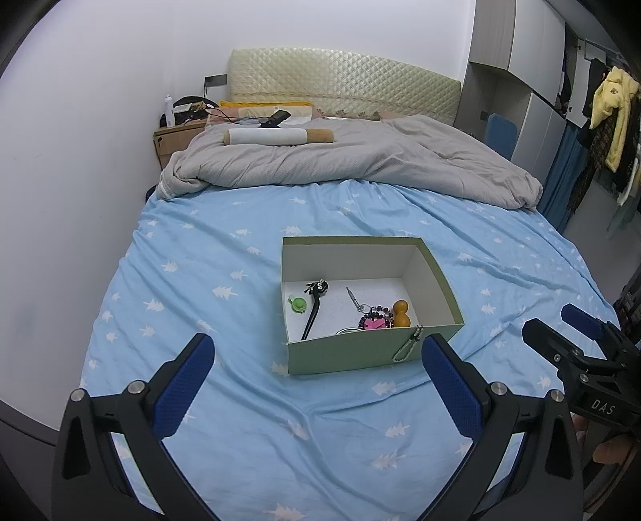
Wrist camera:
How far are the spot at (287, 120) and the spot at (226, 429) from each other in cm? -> about 131.7 cm
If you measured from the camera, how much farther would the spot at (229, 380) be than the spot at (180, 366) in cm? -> about 23.3 cm
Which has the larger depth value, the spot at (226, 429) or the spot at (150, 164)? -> the spot at (150, 164)
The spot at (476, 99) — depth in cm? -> about 139.0 cm
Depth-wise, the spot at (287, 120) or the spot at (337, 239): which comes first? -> the spot at (337, 239)
